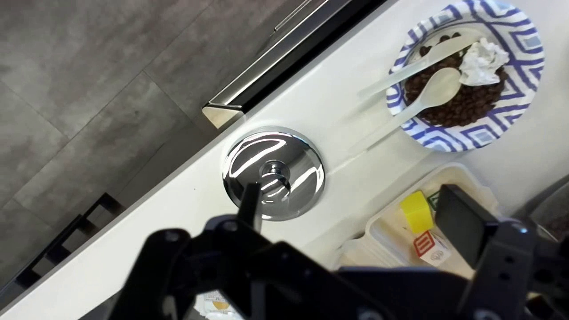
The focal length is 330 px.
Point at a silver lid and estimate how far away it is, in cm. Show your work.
Pixel: (273, 159)
Opposite edges: (224, 186), (321, 165)
Apparent size = sqrt((321 - 224)^2 + (186 - 165)^2) = 99 px
Physical size ≈ 12.5 cm
Depth = focal length * physical size / apparent size = 330 * 12.5 / 99 = 41.7 cm
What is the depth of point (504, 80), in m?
0.347
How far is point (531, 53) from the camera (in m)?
0.314
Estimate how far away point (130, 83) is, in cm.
123.9
